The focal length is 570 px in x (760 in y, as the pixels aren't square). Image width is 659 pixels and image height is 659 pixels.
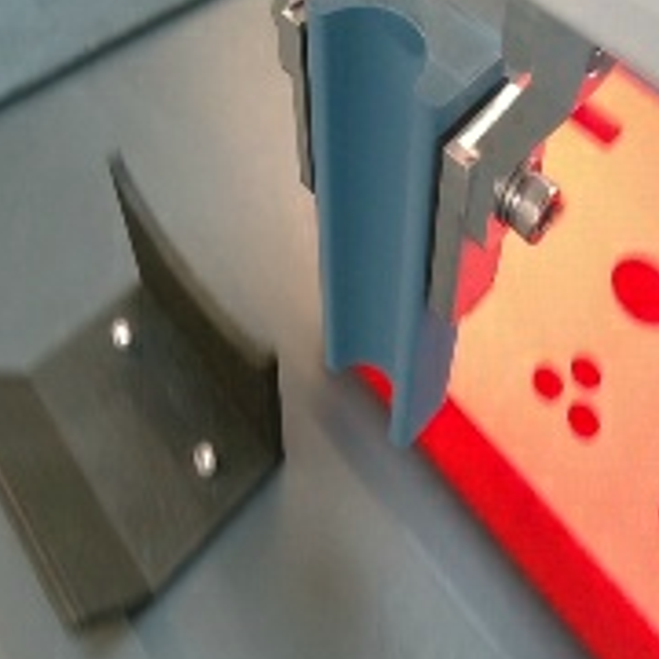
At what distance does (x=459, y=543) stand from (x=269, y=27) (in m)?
0.336

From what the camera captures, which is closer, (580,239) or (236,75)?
(580,239)

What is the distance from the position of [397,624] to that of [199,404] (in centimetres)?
12.8

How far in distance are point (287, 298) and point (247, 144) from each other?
0.343 ft

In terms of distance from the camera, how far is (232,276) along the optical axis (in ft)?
1.134

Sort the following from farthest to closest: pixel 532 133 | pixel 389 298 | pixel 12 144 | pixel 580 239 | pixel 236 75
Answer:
pixel 236 75, pixel 12 144, pixel 580 239, pixel 389 298, pixel 532 133

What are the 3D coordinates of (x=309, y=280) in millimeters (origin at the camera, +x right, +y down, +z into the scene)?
(-12, -22, 345)

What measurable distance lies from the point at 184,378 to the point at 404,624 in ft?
0.474

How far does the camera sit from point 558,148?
32.9 cm

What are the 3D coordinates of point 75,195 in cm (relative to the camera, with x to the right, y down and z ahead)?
(-16.1, -6.4, 37.1)

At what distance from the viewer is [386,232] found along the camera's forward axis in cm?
15.2

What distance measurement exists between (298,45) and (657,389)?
0.213 m

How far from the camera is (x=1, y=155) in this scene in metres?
0.386

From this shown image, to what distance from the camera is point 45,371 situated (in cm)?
30.6

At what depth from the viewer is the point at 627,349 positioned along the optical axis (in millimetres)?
267

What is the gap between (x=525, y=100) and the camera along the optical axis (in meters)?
0.101

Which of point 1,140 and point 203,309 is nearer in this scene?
point 203,309

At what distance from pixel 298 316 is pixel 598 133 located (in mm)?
205

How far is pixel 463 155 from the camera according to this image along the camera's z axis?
0.366 feet

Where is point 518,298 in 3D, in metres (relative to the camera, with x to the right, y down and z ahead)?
(0.094, -0.012, 0.279)

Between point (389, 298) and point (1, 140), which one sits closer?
point (389, 298)

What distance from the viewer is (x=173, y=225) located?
362 mm

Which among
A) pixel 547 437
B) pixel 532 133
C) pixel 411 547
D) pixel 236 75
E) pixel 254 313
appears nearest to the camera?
pixel 532 133
